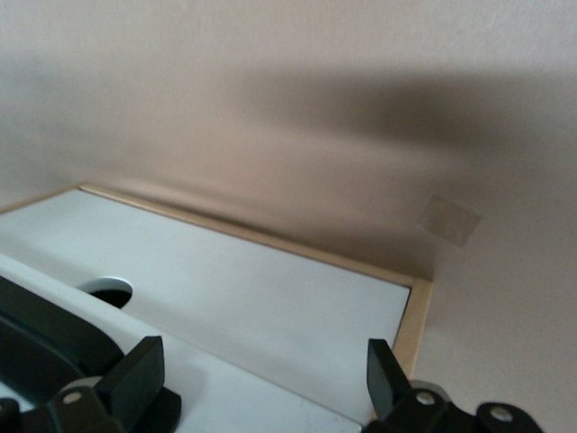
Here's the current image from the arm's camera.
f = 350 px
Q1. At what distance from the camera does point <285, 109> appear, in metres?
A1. about 0.219m

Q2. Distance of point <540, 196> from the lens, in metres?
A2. about 0.175m

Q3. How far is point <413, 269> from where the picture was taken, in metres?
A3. about 0.223m

